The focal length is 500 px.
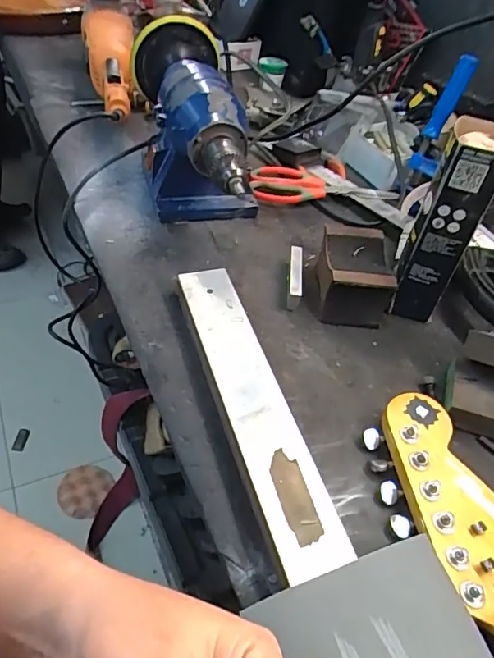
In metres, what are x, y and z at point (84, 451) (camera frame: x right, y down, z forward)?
(-0.431, 0.325, 1.336)

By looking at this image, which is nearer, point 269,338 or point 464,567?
point 464,567

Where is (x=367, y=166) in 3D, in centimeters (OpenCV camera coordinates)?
(17.6, -23.7, 73.9)

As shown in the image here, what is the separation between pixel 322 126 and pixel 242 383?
1.806ft

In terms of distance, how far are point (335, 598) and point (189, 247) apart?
39.8cm

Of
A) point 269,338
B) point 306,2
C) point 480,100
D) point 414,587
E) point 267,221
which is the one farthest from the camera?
point 306,2

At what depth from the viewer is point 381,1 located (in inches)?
31.55

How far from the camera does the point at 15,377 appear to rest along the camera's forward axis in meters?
1.459

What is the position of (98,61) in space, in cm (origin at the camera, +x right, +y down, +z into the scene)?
(-23.1, -41.7, 78.8)

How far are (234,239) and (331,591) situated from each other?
1.318ft

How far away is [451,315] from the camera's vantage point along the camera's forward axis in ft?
1.834

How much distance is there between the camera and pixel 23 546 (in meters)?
0.274

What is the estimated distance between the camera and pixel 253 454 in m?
0.381

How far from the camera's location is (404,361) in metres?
0.506

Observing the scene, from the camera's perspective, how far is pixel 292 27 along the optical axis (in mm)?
920

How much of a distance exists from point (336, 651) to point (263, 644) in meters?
0.092

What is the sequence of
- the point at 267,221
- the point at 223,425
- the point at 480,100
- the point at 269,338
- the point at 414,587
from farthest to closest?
1. the point at 480,100
2. the point at 267,221
3. the point at 269,338
4. the point at 223,425
5. the point at 414,587

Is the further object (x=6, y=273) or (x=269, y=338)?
(x=6, y=273)

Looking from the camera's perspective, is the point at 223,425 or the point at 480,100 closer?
the point at 223,425

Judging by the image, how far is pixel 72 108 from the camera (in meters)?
0.796

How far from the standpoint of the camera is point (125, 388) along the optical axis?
883 mm

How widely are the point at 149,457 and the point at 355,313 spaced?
42.7cm

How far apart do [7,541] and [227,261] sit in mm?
372
